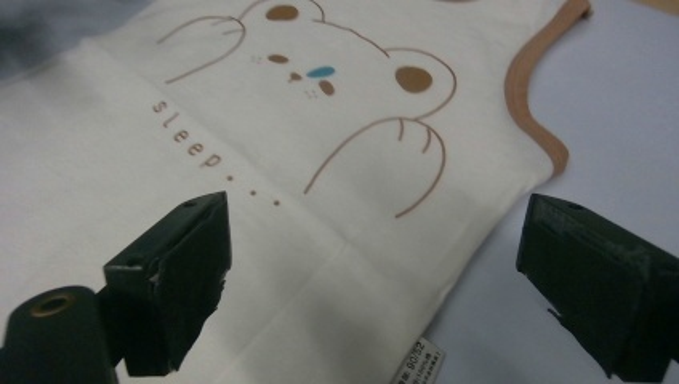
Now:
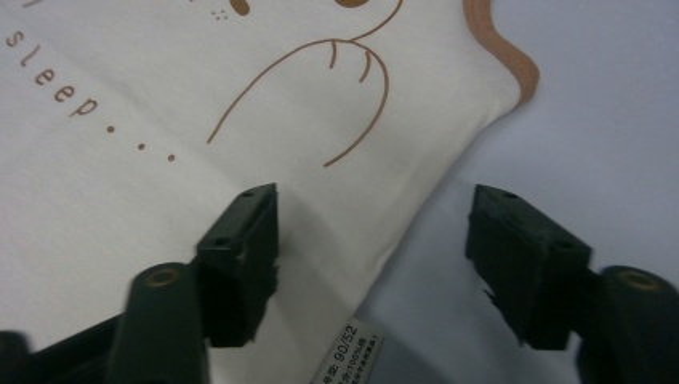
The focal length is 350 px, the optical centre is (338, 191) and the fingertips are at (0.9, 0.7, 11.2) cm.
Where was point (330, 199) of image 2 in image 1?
[400, 243]
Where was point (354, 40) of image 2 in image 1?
[418, 119]
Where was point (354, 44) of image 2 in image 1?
[418, 122]
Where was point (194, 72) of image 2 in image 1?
[293, 138]
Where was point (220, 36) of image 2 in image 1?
[312, 110]
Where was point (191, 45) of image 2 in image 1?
[290, 117]
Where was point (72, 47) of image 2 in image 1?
[201, 114]
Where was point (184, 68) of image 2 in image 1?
[285, 134]
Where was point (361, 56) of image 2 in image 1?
[423, 132]
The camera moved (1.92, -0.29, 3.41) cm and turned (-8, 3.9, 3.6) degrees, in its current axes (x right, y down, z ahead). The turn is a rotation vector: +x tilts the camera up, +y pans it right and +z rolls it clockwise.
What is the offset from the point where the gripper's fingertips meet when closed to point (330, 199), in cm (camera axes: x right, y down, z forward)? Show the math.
In image 1: (400, 243)
Lens distortion: small
Corrected for the turn = (400, 243) rotated by (8, -3.9, -3.6) degrees = (377, 190)
Shift in x = 377 − 330 = 47 px
Pixels from centre = 377 − 338 = 39 px
Depth = (focal length × move right − pixels from centre × move ahead) ÷ shift = (350 × 1.92 − 39 × 3.41) ÷ 47 = (672 − 132.99) ÷ 47 = 539.01 ÷ 47 = 11.5 cm
Right of the camera = (x − centre x) × depth ÷ focal length = (330 − 338) × 11.5 ÷ 350 = -0.3 cm
Down from the camera = (y − centre y) × depth ÷ focal length = (199 − 191) × 11.5 ÷ 350 = 0.3 cm
From the fingertips = (right, down, depth) − fingertips = (-0.3, 0.3, 11.5) − (0.9, 0.7, 11.2) = (-1.2, -0.4, 0.3) cm
Between the fingers? yes
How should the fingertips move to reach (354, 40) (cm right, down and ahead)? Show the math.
In image 1: (418, 119)
Lens distortion: small
Corrected for the turn = (418, 119) rotated by (8, -3.9, -3.6) degrees = (390, 63)
Shift in x = 390 − 354 = 36 px
Pixels from centre = 390 − 338 = 52 px
Depth = (focal length × move right − pixels from centre × move ahead) ÷ shift = (350 × 1.92 − 52 × 3.41) ÷ 36 = (672 − 177.32) ÷ 36 = 494.68 ÷ 36 = 13.7 cm
Right of the camera = (x − centre x) × depth ÷ focal length = (354 − 338) × 13.7 ÷ 350 = 0.6 cm
Down from the camera = (y − centre y) × depth ÷ focal length = (40 − 191) × 13.7 ÷ 350 = -5.9 cm
From the fingertips = (right, down, depth) − fingertips = (0.6, -5.9, 13.7) − (0.9, 0.7, 11.2) = (-0.3, -6.6, 2.5) cm
Between the fingers? no
